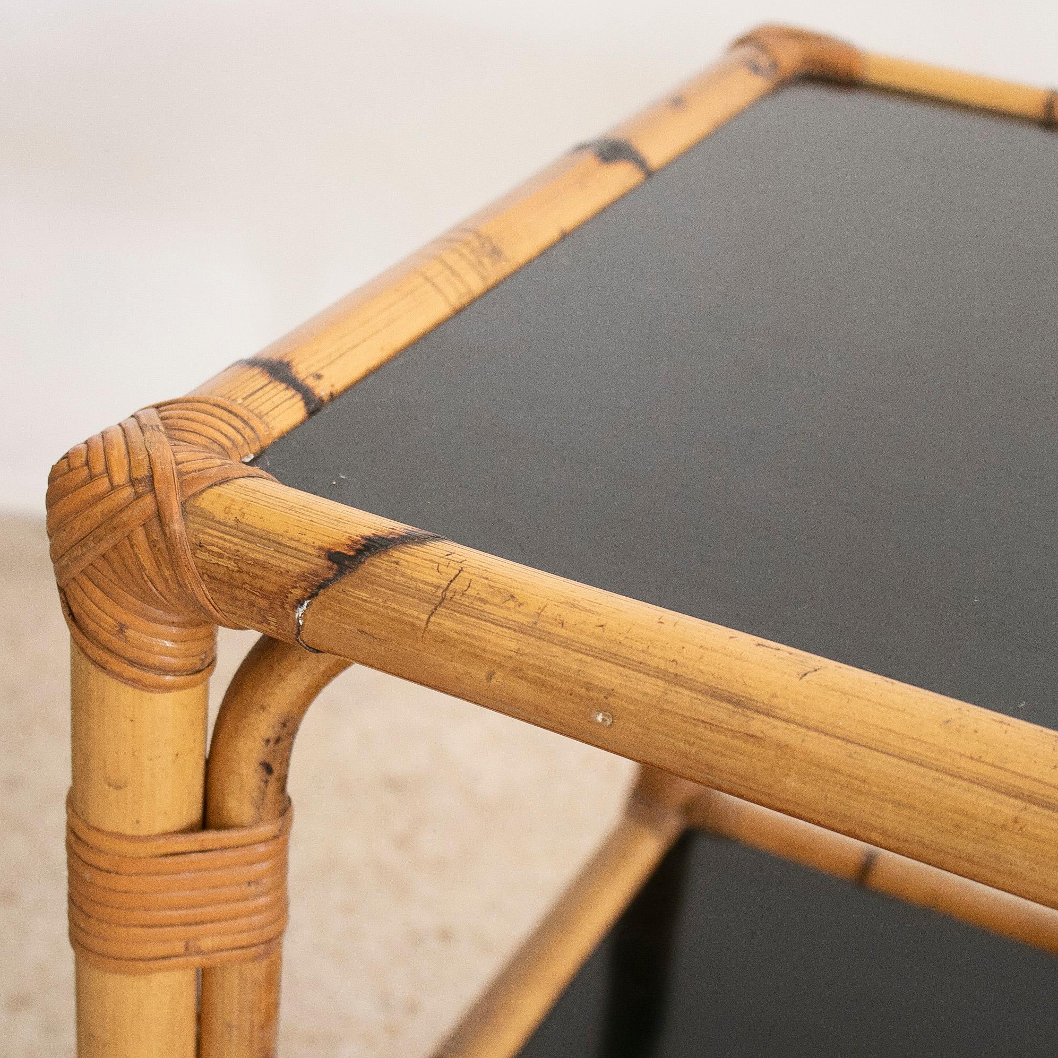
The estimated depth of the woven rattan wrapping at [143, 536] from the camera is 54.3 cm.
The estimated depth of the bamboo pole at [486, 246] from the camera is 70.0 cm.
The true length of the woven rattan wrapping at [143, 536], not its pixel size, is 7.2 cm.
